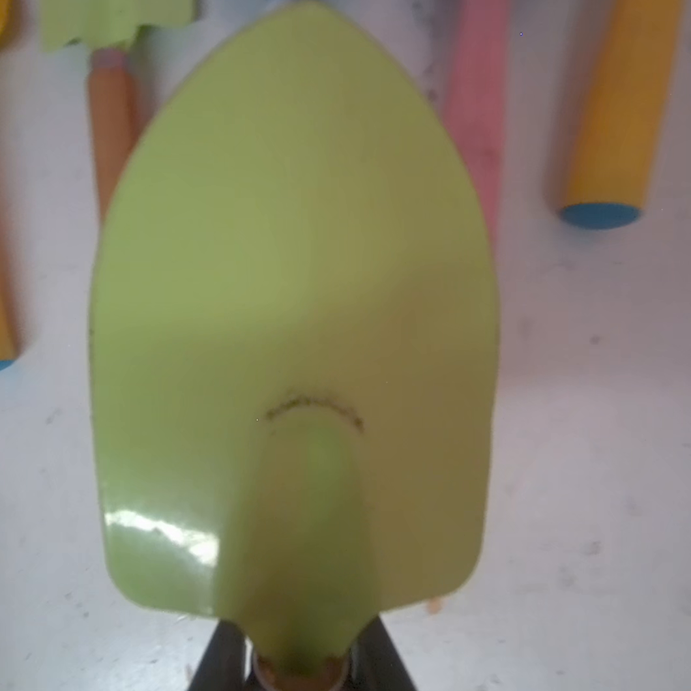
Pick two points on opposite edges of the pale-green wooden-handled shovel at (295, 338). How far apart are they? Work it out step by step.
Actual span ≈ 7.5 cm
Edge pixels: (90, 338), (499, 338)
Apparent span = 499 - 90 = 409 px
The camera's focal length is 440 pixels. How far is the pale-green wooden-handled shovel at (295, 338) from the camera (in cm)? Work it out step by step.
Depth = focal length · actual span / apparent span = 440 · 7.5 / 409 = 8.1 cm
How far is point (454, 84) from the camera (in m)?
0.156
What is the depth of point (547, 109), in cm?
17.5
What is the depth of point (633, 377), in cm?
16.9
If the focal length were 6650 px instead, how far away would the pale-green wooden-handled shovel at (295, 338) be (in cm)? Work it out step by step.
Depth = focal length · actual span / apparent span = 6650 · 7.5 / 409 = 121.9 cm
